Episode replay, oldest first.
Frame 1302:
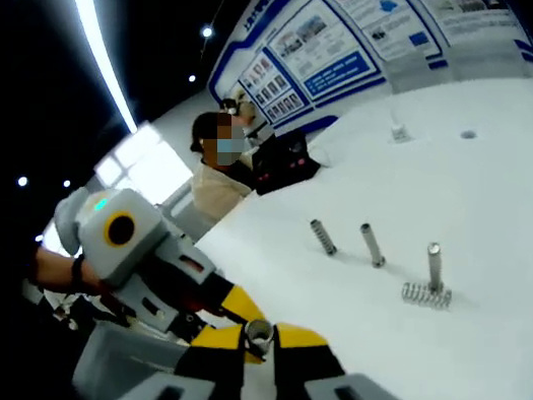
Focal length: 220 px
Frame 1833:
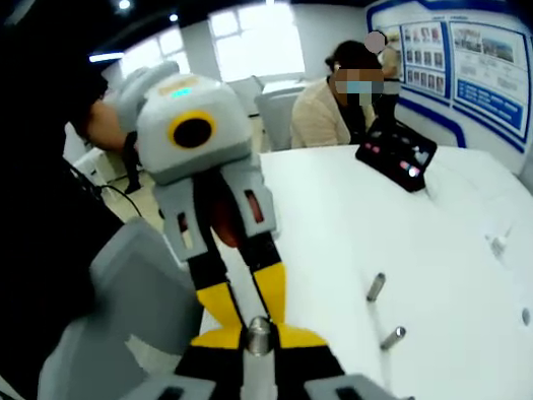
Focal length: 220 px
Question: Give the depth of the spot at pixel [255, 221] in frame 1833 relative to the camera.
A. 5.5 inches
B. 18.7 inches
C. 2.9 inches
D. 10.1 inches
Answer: A. 5.5 inches

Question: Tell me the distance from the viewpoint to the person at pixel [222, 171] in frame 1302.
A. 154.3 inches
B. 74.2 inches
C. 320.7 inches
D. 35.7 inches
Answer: D. 35.7 inches

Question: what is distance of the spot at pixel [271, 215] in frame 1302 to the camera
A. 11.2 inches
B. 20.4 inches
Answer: B. 20.4 inches

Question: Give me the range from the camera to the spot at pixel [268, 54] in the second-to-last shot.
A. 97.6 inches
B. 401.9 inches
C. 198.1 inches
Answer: A. 97.6 inches

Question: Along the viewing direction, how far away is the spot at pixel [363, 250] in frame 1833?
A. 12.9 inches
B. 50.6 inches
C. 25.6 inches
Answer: A. 12.9 inches

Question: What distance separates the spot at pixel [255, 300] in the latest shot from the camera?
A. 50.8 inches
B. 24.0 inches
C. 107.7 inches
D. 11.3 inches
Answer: D. 11.3 inches

